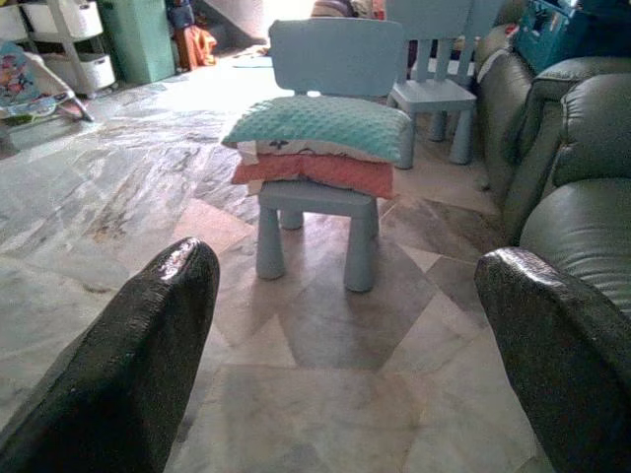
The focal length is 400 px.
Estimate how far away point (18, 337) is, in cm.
107.8
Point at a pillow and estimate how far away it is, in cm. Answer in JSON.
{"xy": [369, 177], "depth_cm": 102.8}
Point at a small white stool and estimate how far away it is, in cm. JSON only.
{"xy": [294, 197], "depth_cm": 106.6}
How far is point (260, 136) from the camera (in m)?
1.040
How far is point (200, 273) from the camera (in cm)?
8.9
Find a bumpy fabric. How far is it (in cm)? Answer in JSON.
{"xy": [365, 125], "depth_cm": 99.1}
